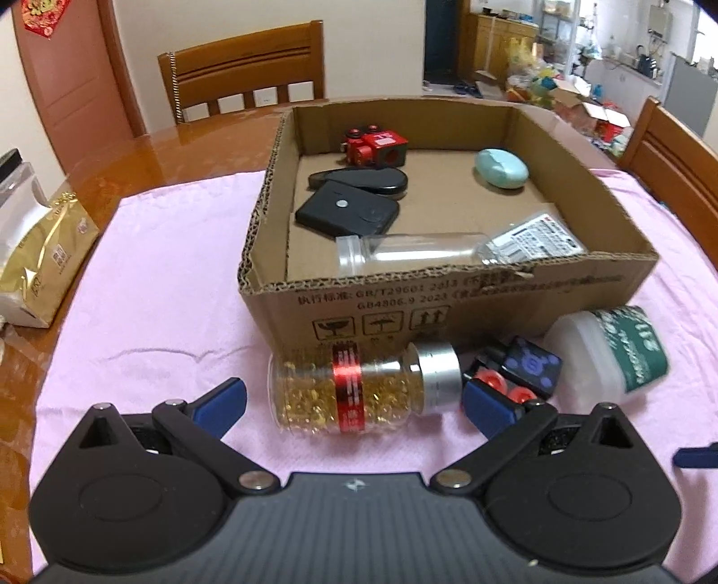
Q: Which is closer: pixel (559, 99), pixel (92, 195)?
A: pixel (92, 195)
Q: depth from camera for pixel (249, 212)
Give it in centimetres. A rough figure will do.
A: 29
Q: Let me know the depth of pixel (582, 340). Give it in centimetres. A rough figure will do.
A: 16
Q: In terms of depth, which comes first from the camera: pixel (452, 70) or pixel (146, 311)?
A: pixel (146, 311)
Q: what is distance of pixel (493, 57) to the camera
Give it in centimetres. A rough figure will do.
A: 260
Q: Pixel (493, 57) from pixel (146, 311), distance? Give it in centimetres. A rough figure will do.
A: 386
